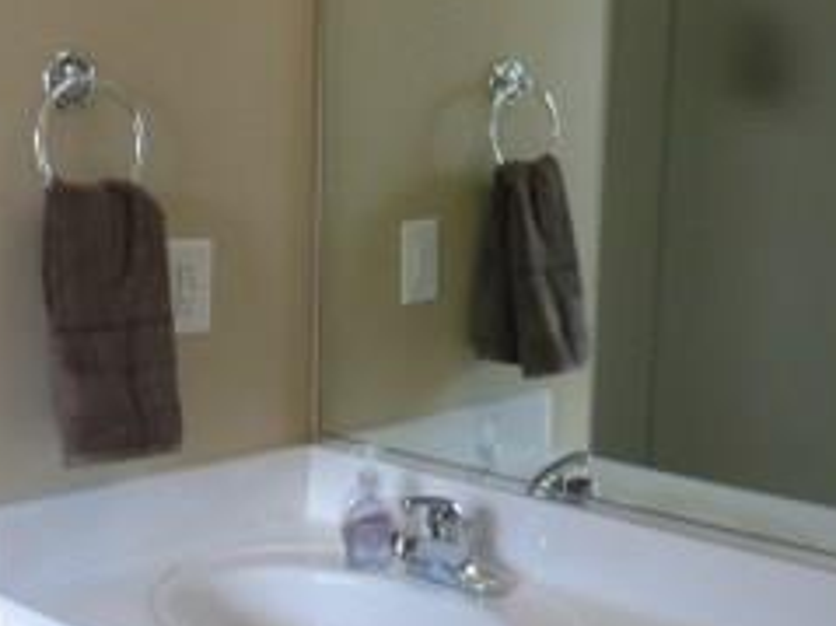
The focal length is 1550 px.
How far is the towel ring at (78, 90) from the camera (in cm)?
190.0
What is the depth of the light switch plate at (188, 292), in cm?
209.1
